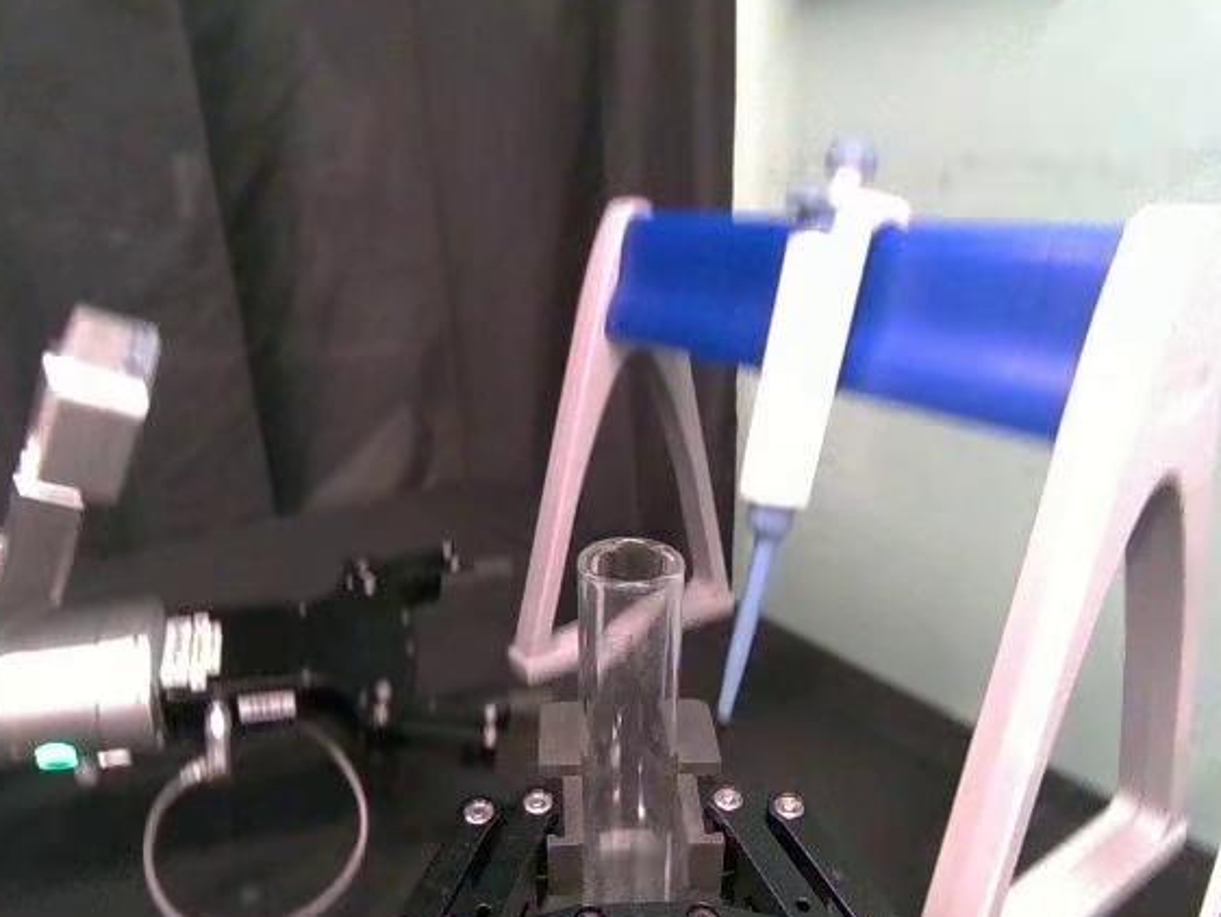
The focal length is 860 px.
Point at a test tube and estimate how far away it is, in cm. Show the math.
Pixel: (631, 681)
Opposite edges: (583, 727), (677, 726)
Apparent size = sqrt((677 - 583)^2 + (727 - 726)^2) = 94 px
Actual size ≈ 1.5 cm
Distance = focal length * actual size / apparent size = 860 * 1.5 / 94 = 13.7 cm
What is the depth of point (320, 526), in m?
0.76
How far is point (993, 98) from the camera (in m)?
0.66
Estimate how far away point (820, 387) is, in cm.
33.0
